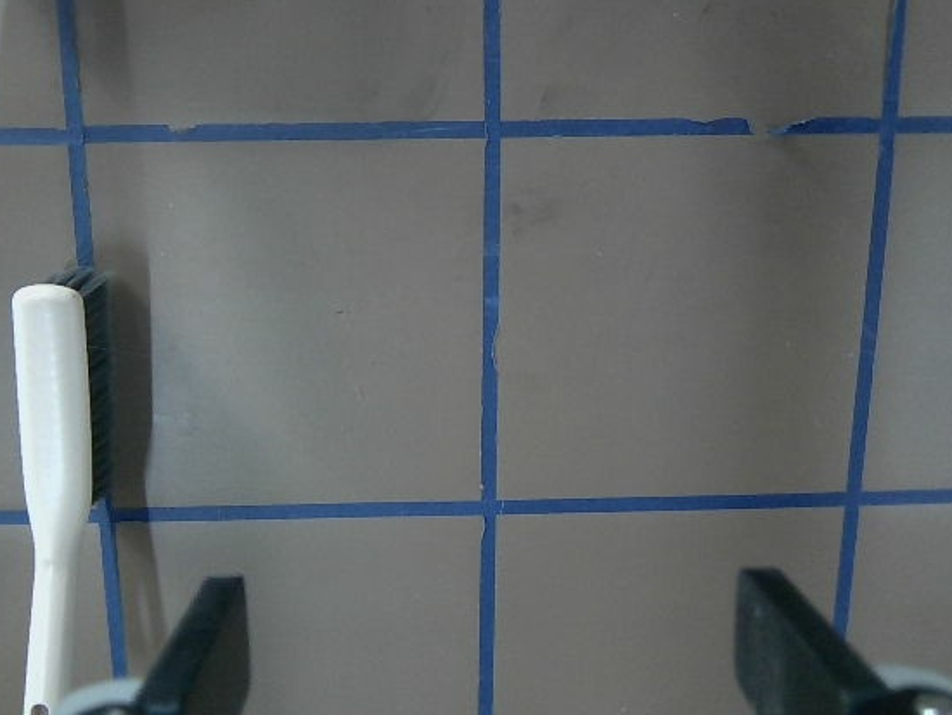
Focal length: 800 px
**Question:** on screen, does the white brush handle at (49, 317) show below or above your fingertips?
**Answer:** In the image, the white brush handle at (49, 317) is above the fingertips.

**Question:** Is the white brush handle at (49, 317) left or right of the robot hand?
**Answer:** Left.

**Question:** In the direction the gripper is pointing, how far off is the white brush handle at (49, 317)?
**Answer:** Around 0.274 m to go.

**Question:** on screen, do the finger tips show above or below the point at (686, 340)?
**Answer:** In the image, the finger tips are below the point at (686, 340).

